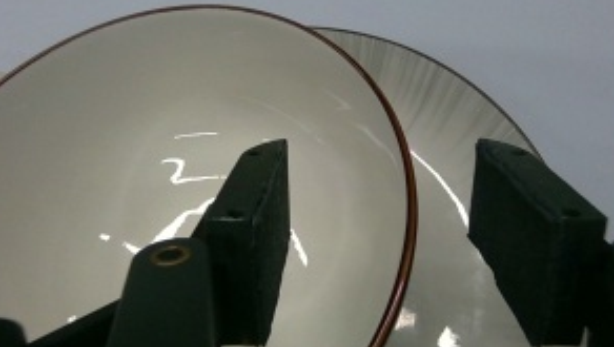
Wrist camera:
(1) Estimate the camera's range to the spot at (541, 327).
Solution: approximately 0.076 metres
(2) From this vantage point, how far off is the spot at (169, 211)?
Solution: approximately 0.160 metres
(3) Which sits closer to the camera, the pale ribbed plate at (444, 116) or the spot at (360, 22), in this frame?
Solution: the pale ribbed plate at (444, 116)
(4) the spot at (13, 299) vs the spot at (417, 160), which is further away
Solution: the spot at (417, 160)
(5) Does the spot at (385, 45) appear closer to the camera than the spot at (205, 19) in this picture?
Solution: nope
